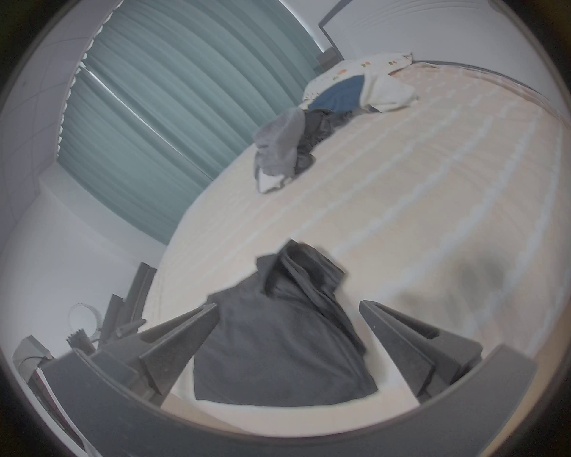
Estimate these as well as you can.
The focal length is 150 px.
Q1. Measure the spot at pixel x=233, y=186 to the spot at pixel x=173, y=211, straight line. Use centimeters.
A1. Approx. 171.6 cm

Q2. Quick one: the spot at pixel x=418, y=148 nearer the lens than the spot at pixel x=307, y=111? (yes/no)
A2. Yes

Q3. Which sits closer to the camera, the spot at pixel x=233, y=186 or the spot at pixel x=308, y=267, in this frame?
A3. The spot at pixel x=308, y=267

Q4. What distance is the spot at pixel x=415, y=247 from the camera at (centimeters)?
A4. Approx. 13.7 cm

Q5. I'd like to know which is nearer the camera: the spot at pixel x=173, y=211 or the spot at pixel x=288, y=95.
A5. The spot at pixel x=288, y=95

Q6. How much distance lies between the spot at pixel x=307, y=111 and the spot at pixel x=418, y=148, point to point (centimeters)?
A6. Approx. 30.4 cm

